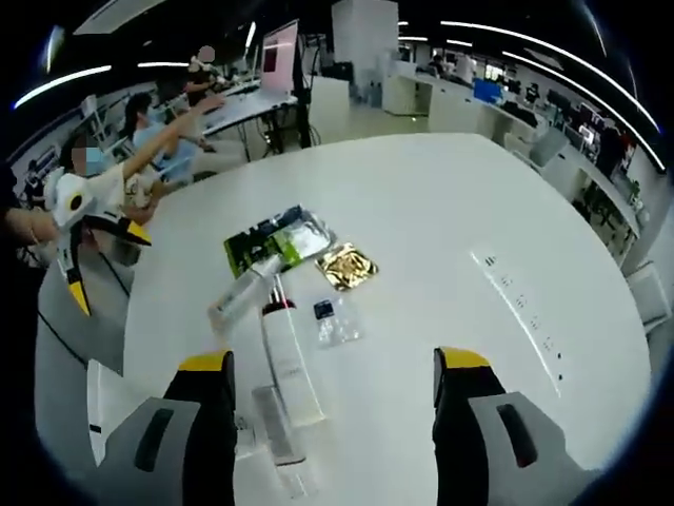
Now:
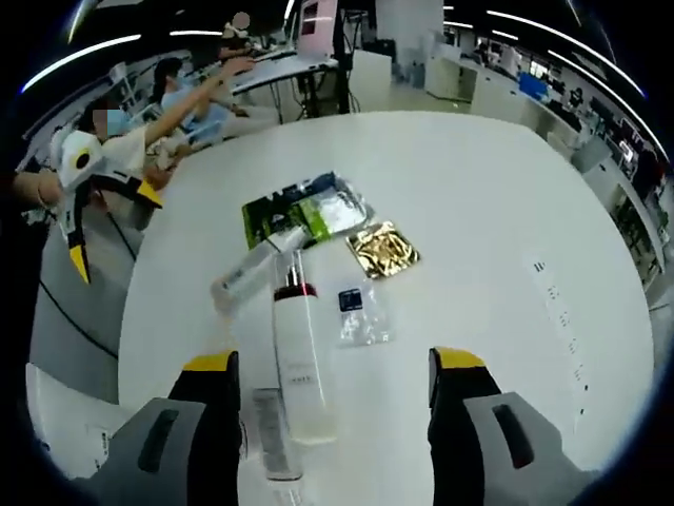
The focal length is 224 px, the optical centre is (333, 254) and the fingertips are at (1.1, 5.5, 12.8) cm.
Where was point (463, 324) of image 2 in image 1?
[423, 318]
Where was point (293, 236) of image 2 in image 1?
[271, 263]
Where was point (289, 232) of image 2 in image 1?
[267, 260]
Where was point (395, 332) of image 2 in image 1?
[364, 330]
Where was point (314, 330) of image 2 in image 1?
[297, 335]
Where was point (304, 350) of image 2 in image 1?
[292, 348]
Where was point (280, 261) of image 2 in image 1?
[263, 285]
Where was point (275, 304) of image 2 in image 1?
[263, 317]
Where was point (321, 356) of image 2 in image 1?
[306, 356]
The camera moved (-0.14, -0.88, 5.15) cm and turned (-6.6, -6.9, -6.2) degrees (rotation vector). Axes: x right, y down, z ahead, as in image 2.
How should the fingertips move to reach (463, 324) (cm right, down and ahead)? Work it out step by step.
Match in image 1: (423, 318)
Lens distortion: too large to triangulate
Depth by eye ≈ 18.8 cm
Right of the camera ≈ 13.0 cm
Down from the camera ≈ 6.9 cm
From the fingertips = (right, down, depth) - fingertips = (13.0, 6.9, 18.8) - (1.1, 5.5, 12.8) = (11.9, 1.4, 6.0) cm
Between the fingers? no
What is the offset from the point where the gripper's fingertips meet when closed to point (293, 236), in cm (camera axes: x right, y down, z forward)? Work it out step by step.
Match in image 1: (271, 263)
Lens distortion: small
With the camera's turn undone = (271, 263) rotated by (6.6, 6.9, 6.2) degrees = (300, 232)
Parallax in x = 300 - 293 = 7 px, too small to triangulate
Depth by eye ≈ 23.5 cm
Right of the camera = (x - centre x) × depth / focal length = (293 - 333) × 23.5 / 224 = -4.2 cm
Down from the camera = (y - centre y) × depth / focal length = (236 - 254) × 23.5 / 224 = -1.9 cm
From the fingertips = (right, down, depth) - fingertips = (-4.2, -1.9, 23.5) - (1.1, 5.5, 12.8) = (-5.3, -7.4, 10.7) cm
Between the fingers? no
